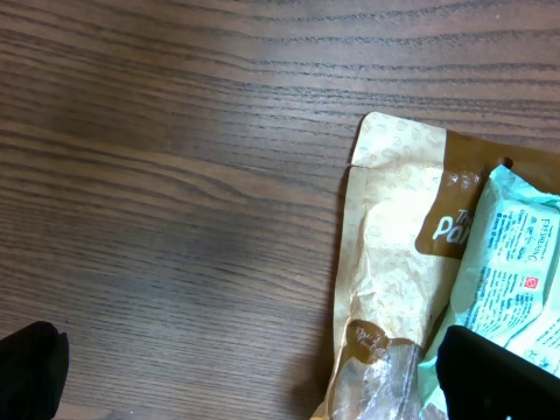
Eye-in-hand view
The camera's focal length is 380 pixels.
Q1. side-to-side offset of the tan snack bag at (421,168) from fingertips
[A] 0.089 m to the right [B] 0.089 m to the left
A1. [A] 0.089 m to the right

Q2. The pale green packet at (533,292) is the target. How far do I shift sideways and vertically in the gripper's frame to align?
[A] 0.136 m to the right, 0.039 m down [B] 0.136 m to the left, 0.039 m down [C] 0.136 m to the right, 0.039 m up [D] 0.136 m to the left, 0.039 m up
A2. [A] 0.136 m to the right, 0.039 m down

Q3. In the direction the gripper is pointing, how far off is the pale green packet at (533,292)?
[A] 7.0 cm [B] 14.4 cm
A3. [A] 7.0 cm

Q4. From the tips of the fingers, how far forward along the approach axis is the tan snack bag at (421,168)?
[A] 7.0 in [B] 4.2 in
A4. [B] 4.2 in

